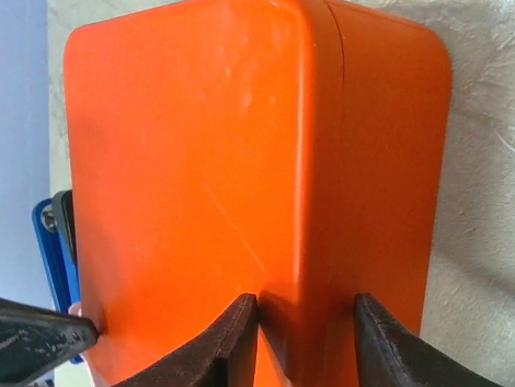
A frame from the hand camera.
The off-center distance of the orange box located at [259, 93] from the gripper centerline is 12 millimeters left.
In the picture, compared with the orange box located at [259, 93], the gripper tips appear lower.
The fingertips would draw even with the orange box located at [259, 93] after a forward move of 32 millimeters.
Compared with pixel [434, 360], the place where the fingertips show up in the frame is higher.
